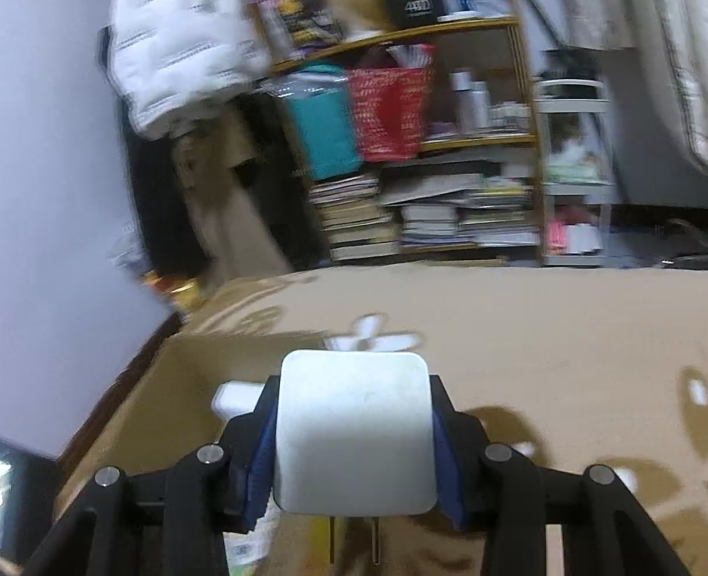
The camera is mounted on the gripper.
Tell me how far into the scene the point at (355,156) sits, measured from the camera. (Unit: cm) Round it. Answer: From the lens, the point at (355,156) is about 93 cm away.
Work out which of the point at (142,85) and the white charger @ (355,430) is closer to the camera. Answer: Checking the point at (142,85) against the white charger @ (355,430), the one with less depth is the white charger @ (355,430).
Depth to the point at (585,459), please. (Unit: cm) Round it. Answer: From the lens, the point at (585,459) is about 20 cm away.
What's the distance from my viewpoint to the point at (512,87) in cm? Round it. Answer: The range from the camera to the point at (512,87) is 90 cm.
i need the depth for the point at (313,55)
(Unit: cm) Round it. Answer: The z-distance from the camera to the point at (313,55) is 81 cm.
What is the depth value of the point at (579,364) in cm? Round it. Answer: The point at (579,364) has a depth from the camera of 27 cm.
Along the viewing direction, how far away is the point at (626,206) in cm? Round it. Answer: The point at (626,206) sits 100 cm from the camera.
